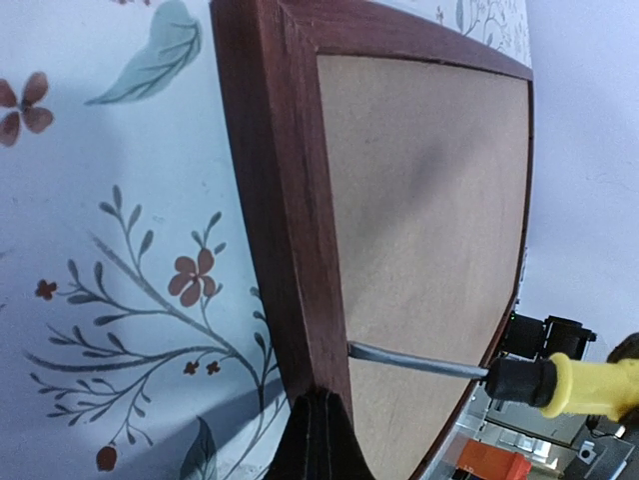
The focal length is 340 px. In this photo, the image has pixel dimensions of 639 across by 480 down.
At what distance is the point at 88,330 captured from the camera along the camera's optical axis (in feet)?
0.177

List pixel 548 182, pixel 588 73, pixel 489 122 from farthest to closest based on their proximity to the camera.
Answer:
pixel 548 182 > pixel 588 73 > pixel 489 122

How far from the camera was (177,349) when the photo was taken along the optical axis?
7.0cm

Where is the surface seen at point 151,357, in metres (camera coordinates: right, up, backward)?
(-0.036, -0.027, -0.065)

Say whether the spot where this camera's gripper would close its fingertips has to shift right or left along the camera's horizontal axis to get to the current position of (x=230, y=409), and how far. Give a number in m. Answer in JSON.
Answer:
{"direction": "left", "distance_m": 0.025}

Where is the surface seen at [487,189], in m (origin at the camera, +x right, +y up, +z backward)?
(0.119, 0.032, -0.216)

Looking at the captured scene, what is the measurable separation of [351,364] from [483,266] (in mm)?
182

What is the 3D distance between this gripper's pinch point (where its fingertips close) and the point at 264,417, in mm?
18

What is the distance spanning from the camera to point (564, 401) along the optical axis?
0.203ft

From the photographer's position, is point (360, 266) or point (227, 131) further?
point (360, 266)

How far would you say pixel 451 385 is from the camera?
0.830ft

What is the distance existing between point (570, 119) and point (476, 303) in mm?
439

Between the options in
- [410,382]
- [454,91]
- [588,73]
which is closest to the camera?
[454,91]

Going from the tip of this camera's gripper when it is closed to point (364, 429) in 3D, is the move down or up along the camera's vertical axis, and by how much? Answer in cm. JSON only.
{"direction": "down", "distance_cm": 3.4}

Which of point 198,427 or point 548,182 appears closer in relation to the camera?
point 198,427

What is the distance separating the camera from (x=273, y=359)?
95 mm

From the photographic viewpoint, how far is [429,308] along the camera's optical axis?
16.1cm

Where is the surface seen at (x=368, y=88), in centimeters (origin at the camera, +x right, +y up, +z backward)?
(1.5, 4.2, -9.1)

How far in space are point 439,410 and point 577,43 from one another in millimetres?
578

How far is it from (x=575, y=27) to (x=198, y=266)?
640mm

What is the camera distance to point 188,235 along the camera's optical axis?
0.225 feet

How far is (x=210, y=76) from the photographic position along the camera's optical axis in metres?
0.064

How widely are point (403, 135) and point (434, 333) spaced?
116 mm

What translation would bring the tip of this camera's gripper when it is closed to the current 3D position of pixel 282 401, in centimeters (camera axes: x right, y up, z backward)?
(-1.1, -0.2, -0.8)

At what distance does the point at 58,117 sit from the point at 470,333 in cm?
29.0

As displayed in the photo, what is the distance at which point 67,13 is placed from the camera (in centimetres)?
3.9
